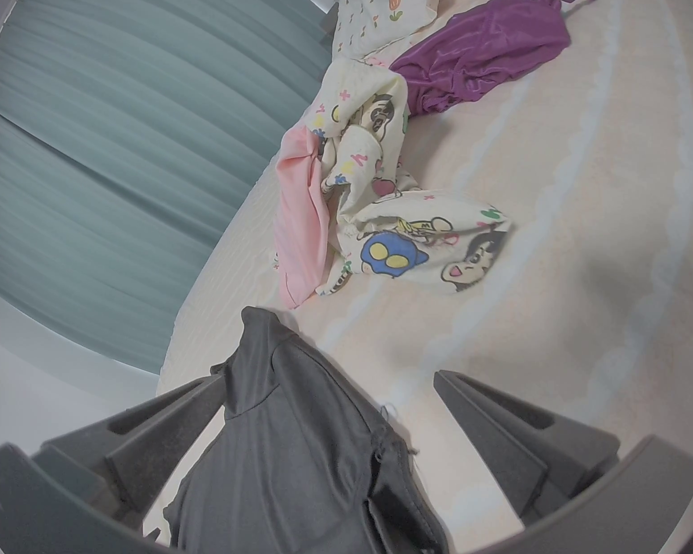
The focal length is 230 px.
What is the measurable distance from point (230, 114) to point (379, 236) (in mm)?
1429

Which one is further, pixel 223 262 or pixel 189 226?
pixel 189 226

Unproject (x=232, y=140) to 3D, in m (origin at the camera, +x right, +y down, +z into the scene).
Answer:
(-0.664, -0.805, 1.131)

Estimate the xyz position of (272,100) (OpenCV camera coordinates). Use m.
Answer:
(-0.415, -1.030, 1.091)

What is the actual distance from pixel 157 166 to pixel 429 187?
156.1 centimetres

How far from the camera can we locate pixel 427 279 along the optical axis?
0.459 feet

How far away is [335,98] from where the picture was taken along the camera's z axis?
145 mm

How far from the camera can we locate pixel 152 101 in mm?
804

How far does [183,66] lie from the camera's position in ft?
2.522

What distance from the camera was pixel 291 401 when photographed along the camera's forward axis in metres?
0.176

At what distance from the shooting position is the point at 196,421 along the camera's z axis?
0.210 ft

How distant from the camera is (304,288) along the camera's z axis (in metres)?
0.246

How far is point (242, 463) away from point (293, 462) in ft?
0.321

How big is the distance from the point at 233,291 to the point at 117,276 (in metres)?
1.665

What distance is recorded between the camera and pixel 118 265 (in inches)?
48.71

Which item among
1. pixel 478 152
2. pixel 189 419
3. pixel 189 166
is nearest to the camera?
pixel 189 419

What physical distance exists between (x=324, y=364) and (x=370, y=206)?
0.419 ft

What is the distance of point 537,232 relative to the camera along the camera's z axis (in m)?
0.116

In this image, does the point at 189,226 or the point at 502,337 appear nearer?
the point at 502,337

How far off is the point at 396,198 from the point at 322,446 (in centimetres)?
18.3

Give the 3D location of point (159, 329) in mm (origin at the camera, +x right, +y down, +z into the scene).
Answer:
(-1665, 498, 1674)

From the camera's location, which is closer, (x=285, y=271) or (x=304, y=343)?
(x=304, y=343)

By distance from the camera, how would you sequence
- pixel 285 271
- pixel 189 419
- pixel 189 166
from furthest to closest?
pixel 189 166, pixel 285 271, pixel 189 419
